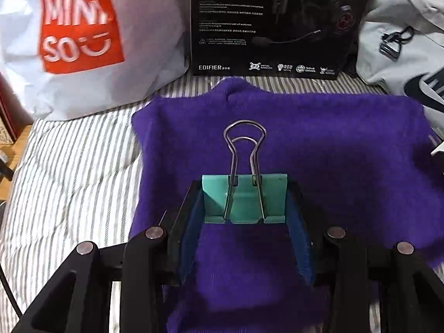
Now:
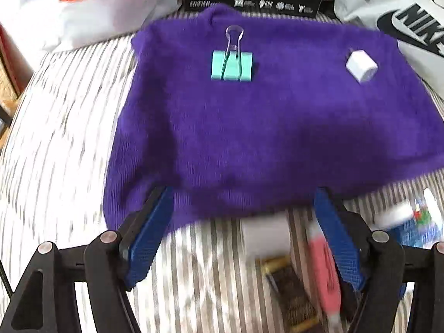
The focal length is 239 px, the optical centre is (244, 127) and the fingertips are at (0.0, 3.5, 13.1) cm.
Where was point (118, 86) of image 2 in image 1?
[121, 179]
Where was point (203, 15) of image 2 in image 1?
[217, 92]
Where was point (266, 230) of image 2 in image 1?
out of view
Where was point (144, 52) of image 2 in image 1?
[149, 143]
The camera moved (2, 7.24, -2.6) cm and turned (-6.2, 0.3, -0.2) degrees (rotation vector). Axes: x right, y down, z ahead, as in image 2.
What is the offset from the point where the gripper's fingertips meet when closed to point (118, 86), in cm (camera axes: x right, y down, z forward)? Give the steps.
Match in image 1: (121, 179)
Lens distortion: too large to triangulate
Depth ≈ 23.5 cm
Right of the camera ≈ -14.0 cm
Down from the camera ≈ -4.5 cm
From the fingertips = (right, down, depth) − fingertips = (-14.0, -4.5, 23.5) − (0.0, 3.5, 13.1) = (-14.0, -8.0, 10.4) cm
Would closing now pinch that exact spot? no
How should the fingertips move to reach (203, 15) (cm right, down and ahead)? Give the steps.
Match in image 1: (217, 92)
Lens distortion: too large to triangulate
Depth ≈ 25.0 cm
Right of the camera ≈ -4.7 cm
Down from the camera ≈ -12.8 cm
From the fingertips = (right, down, depth) − fingertips = (-4.7, -12.8, 25.0) − (0.0, 3.5, 13.1) = (-4.7, -16.3, 11.9) cm
Would closing now pinch that exact spot? no
